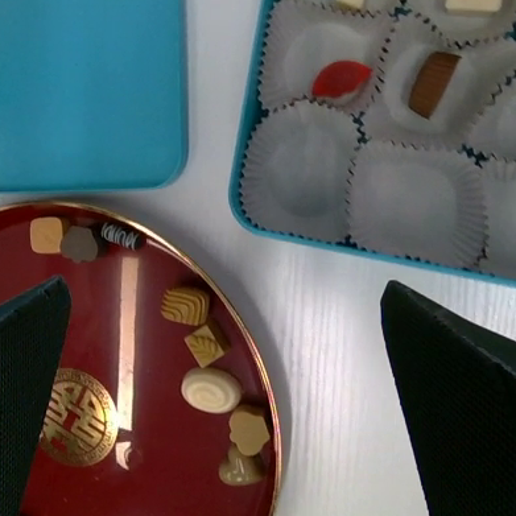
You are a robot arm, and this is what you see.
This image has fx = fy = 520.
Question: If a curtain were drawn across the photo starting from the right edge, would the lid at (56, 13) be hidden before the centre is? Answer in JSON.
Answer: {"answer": "no"}

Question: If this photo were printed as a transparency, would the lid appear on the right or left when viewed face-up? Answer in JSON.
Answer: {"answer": "left"}

